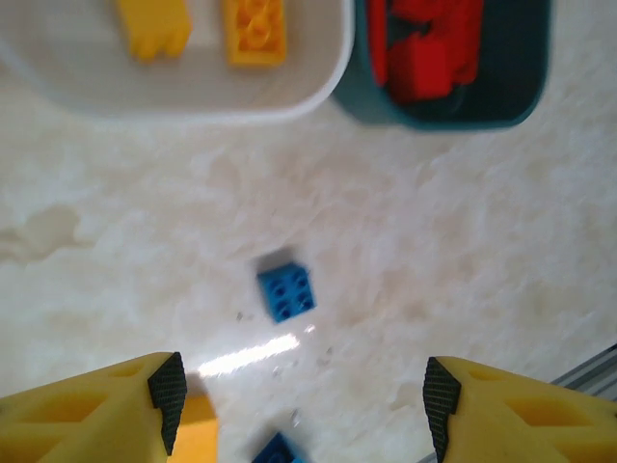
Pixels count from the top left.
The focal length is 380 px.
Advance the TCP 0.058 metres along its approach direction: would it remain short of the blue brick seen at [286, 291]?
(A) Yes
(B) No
A

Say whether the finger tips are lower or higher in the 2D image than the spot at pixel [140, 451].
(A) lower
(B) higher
B

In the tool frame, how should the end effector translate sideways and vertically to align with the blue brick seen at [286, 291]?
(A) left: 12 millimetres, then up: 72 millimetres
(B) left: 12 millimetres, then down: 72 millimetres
B

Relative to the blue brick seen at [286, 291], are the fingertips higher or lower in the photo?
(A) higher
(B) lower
B

